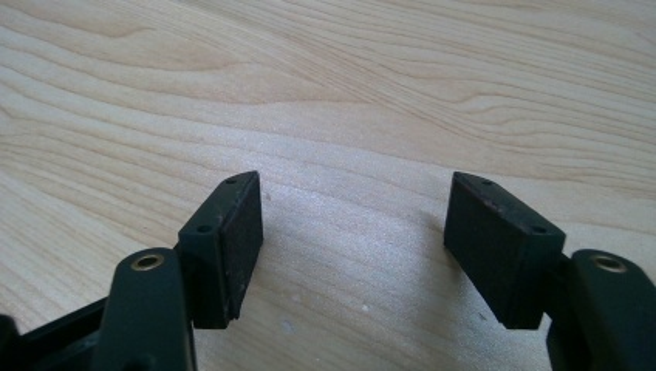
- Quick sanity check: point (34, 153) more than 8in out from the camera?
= no
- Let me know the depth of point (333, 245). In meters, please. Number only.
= 0.111
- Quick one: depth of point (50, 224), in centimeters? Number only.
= 11.3
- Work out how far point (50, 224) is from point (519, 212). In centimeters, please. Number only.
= 14.2
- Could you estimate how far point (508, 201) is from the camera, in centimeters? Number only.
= 7.7
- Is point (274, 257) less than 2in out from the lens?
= no
